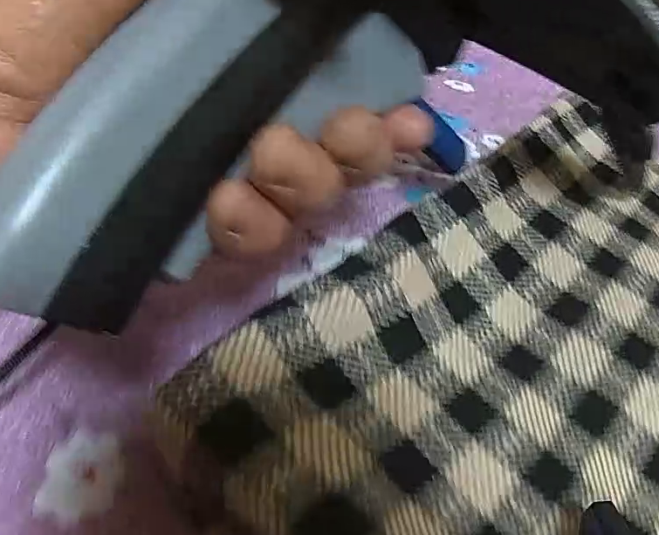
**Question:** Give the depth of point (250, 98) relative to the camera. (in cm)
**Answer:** about 10.2 cm

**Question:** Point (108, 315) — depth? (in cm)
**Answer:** about 8.8 cm

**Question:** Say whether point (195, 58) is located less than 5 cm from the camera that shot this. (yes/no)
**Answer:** no

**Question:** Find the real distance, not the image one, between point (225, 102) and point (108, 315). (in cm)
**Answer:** about 4.3 cm

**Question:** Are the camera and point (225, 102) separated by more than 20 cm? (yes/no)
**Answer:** no

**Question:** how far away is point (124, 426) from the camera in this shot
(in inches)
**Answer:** about 5.0 in

